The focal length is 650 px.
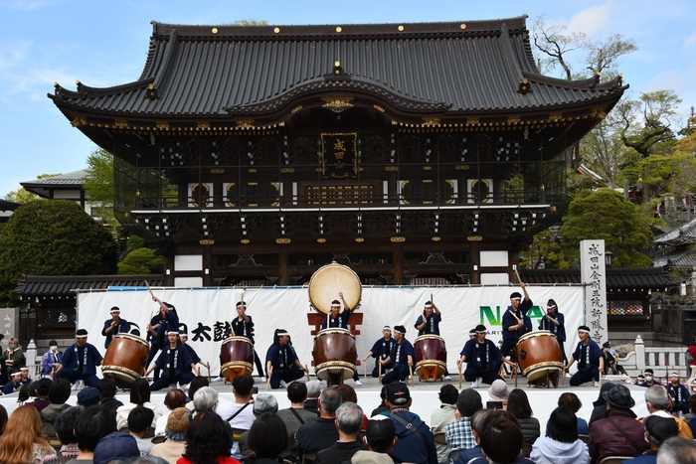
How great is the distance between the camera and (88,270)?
70.7 ft

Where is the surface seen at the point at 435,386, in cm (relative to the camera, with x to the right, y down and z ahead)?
(155, 273, 1137)

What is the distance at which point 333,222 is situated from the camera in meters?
18.0

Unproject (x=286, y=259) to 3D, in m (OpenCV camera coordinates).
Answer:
(-1.74, 0.79, 18.31)

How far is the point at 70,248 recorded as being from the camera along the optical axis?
21438 mm

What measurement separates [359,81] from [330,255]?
5.14 m

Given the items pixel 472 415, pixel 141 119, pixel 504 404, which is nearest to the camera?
pixel 472 415

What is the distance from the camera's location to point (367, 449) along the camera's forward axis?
4.94 meters

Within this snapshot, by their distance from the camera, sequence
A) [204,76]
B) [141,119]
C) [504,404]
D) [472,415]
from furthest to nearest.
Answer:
[204,76] → [141,119] → [504,404] → [472,415]

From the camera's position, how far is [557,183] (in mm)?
18188

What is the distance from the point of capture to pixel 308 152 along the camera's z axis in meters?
18.6

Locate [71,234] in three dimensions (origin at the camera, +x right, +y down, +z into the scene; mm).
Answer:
(-9274, 100, 21609)

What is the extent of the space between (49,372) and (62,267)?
841cm

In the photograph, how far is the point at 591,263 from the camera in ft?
53.6

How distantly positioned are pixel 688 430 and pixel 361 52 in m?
17.8

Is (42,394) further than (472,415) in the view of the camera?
Yes

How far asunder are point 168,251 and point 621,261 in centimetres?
1675

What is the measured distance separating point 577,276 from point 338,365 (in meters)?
10.4

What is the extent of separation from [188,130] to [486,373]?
33.7ft

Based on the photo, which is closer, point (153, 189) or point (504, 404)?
point (504, 404)

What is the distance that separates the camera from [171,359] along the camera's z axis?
1161 cm

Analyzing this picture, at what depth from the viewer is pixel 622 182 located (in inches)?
1458

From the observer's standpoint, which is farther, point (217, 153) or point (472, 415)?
point (217, 153)
